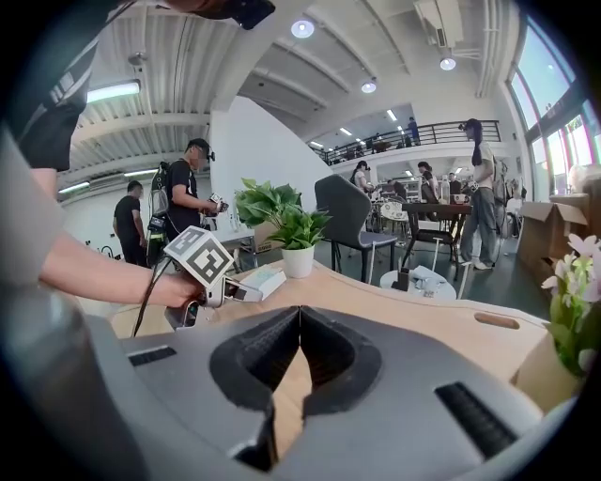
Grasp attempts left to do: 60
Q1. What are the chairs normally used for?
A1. They are used for sitting on.

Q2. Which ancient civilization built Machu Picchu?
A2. Machu Picchu was built by the Inca civilization.

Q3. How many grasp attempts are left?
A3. 60 grasp attempts

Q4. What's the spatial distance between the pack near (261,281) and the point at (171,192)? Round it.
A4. 111 centimeters

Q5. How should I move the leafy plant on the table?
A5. Hold it by its white pot and keep it upright so the leaves aren't damaged and no soil spills.

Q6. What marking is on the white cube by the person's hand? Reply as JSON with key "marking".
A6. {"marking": "black and white square fiducial pattern"}

